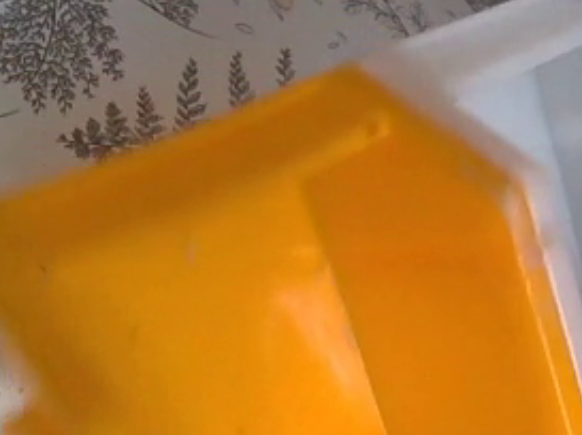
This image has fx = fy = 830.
From this vantage point, how far off is point (572,346)?
A: 210 mm
B: 107 mm
C: 410 mm
D: 55 mm
A: 210 mm

Say how far point (431,109) is from point (384,197).
A: 27 mm
B: 6 mm
C: 13 mm
A: 27 mm

Taking depth into account, what's the distance between point (540,261) and point (572,346)?
A: 26 mm
B: 13 mm
A: 26 mm

Let me know whether point (489,62) is farther from the camera than 100 mm.
A: Yes
B: No
A: Yes

I'm checking: point (139,367) further than 440 mm from the camera?
A: No
B: Yes
A: No

Compute the depth of point (561,195) in camera coordinates.
A: 334 mm
B: 180 mm
C: 620 mm
A: 334 mm

